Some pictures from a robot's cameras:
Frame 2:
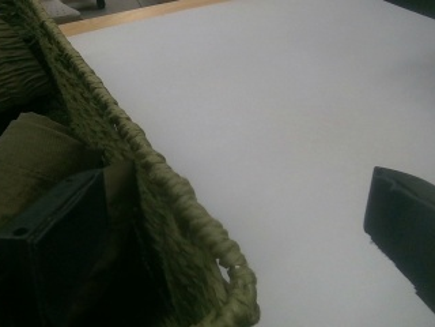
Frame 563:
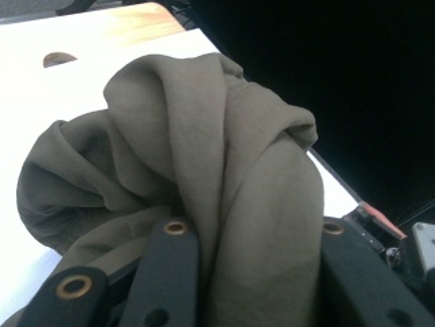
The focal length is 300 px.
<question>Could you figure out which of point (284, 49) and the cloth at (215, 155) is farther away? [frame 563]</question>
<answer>Point (284, 49)</answer>
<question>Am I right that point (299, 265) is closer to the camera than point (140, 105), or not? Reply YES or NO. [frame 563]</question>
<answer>YES</answer>
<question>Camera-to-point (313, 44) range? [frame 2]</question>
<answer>Approx. 0.423 m</answer>
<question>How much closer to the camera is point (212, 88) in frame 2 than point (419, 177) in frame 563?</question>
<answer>0.555 m</answer>
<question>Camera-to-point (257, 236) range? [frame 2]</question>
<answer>Approx. 0.212 m</answer>
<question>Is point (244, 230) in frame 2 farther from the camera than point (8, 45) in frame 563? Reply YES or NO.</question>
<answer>NO</answer>
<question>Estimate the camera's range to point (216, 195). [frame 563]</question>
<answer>Approx. 0.076 m</answer>
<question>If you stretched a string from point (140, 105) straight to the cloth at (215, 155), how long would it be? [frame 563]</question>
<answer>Approx. 0.032 m</answer>
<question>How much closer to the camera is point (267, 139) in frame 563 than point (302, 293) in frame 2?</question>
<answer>0.108 m</answer>
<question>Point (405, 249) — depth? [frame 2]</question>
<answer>Approx. 0.080 m</answer>
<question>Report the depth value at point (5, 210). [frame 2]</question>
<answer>Approx. 0.115 m</answer>
